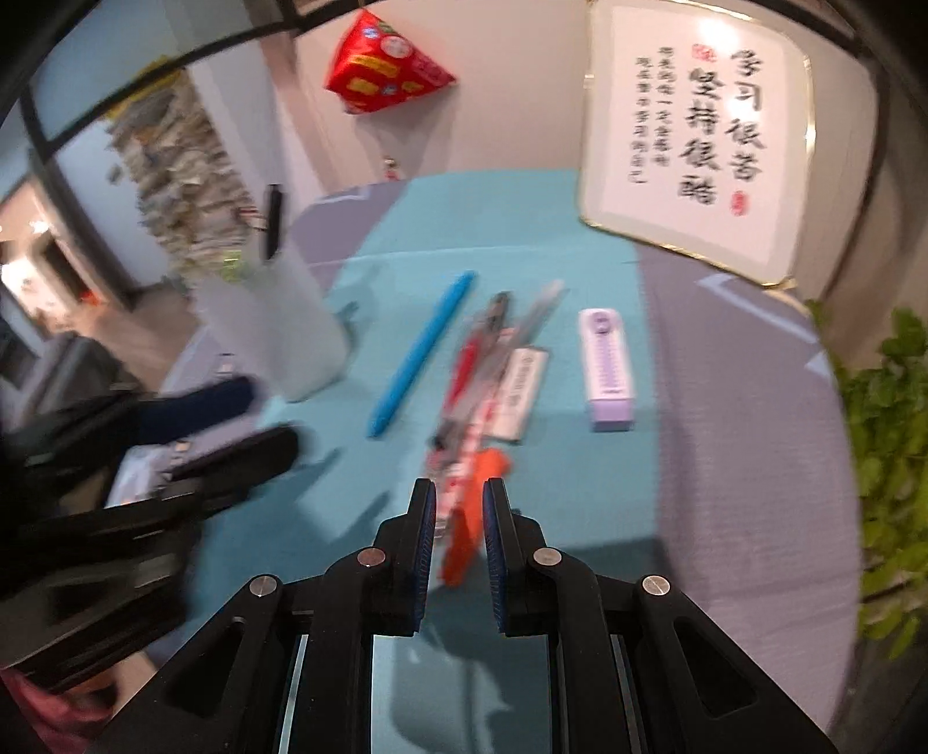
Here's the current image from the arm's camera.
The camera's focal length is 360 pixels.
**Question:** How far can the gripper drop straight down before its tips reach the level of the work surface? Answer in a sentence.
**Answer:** The fingertips are 3.7 cm off the work surface.

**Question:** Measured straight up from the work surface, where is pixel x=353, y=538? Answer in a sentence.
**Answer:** Pixel x=353, y=538 is 0.0 cm above the work surface.

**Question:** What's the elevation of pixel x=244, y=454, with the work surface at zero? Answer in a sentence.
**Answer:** Relative to the work surface, the height of pixel x=244, y=454 is 8.8 cm.

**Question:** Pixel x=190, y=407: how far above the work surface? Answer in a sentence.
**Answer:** Relative to the work surface, the height of pixel x=190, y=407 is 9.1 cm.

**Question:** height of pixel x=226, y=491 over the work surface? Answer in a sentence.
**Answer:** Pixel x=226, y=491 is 9.1 cm above the work surface.

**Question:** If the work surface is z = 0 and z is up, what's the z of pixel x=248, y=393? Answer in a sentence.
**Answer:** Pixel x=248, y=393 is 7.5 cm above the work surface.

